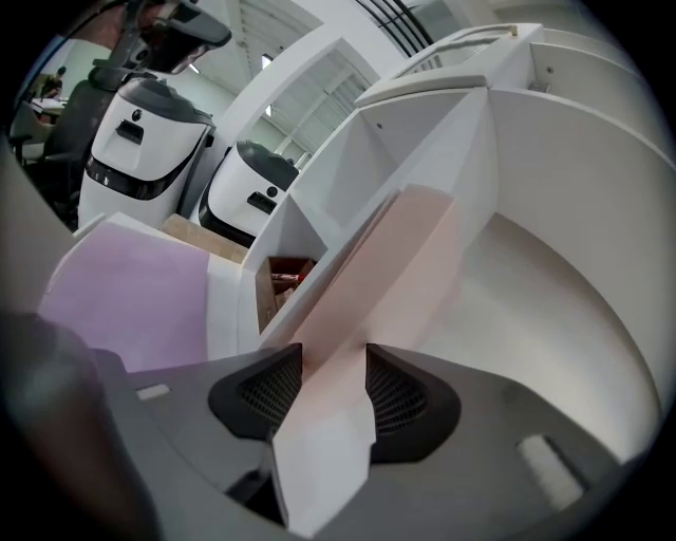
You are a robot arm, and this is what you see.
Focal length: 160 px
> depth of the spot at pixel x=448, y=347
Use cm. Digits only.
25
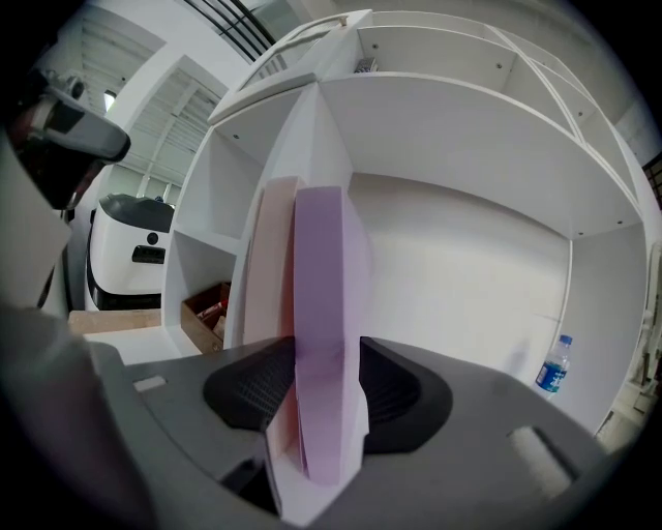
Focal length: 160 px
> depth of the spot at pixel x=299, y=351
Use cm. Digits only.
10
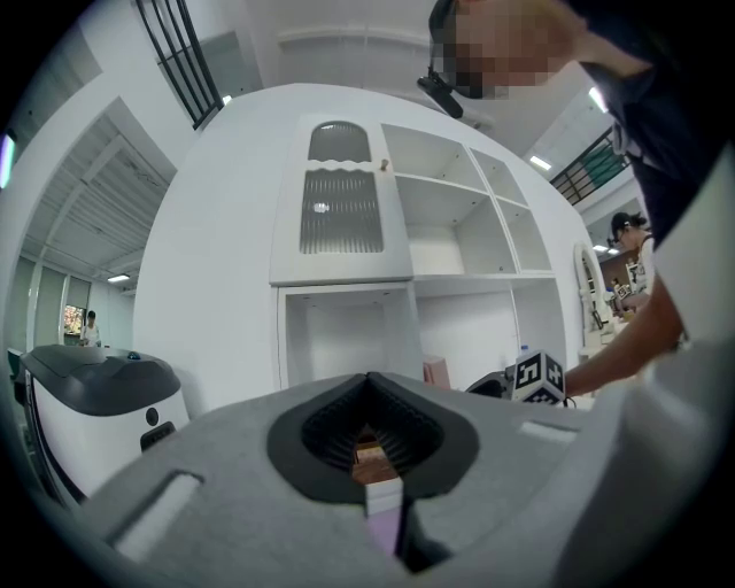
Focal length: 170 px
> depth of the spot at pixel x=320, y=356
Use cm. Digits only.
53
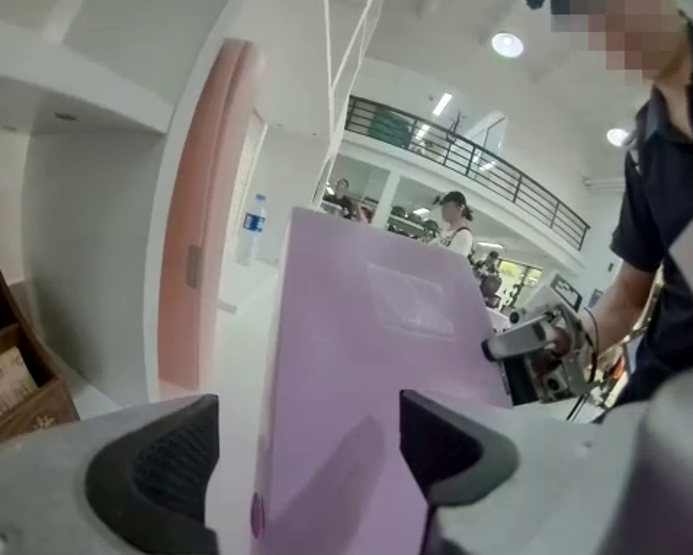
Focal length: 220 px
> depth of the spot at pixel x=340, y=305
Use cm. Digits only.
16
